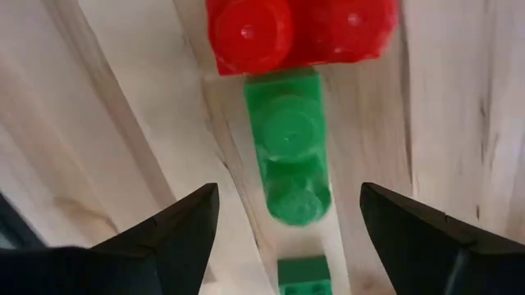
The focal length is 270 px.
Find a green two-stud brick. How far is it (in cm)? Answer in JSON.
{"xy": [289, 156], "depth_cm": 9.8}
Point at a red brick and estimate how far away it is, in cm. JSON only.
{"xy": [299, 31], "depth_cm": 9.0}
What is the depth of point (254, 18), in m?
0.082
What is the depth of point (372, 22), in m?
0.084
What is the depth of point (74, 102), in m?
0.128
